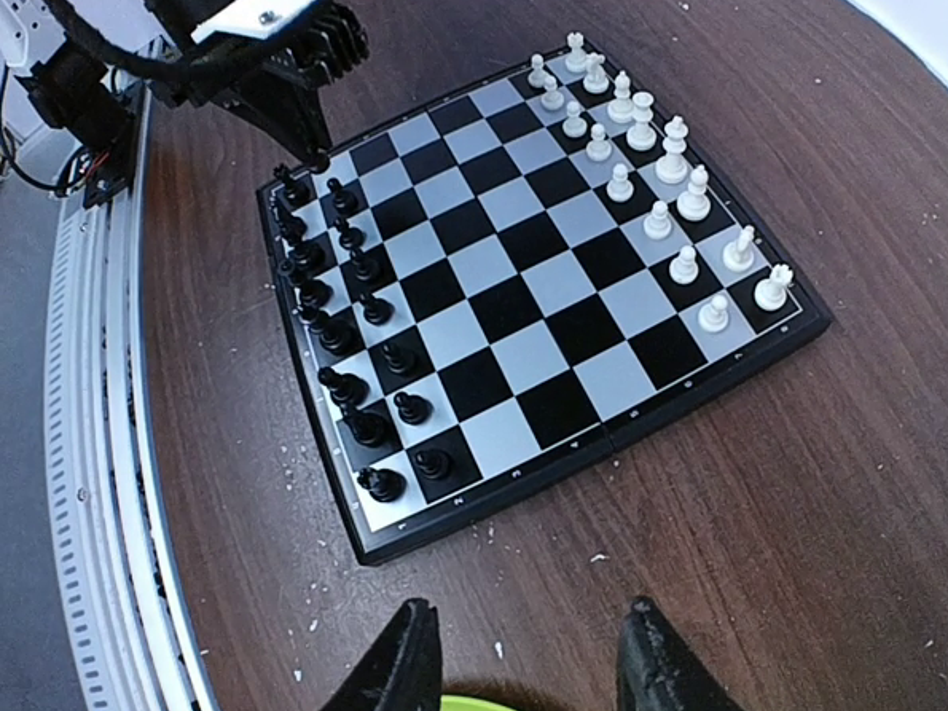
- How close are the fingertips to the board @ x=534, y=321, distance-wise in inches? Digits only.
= 8.1
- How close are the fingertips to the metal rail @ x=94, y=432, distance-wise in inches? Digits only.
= 15.6
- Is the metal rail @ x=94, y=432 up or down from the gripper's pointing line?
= down
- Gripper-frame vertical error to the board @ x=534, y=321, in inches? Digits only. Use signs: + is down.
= 0.9
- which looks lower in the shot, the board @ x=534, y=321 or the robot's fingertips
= the robot's fingertips
